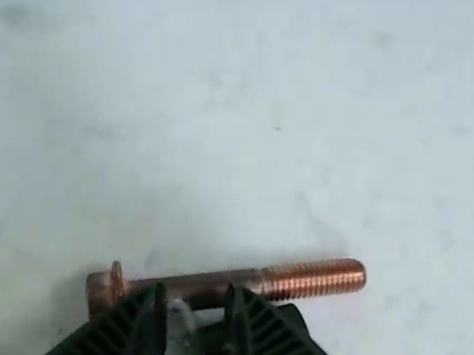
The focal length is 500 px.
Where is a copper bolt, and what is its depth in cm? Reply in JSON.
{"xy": [343, 275], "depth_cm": 12.6}
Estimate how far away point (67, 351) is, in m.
0.100
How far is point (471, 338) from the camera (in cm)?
13.3
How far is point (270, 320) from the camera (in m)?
0.111
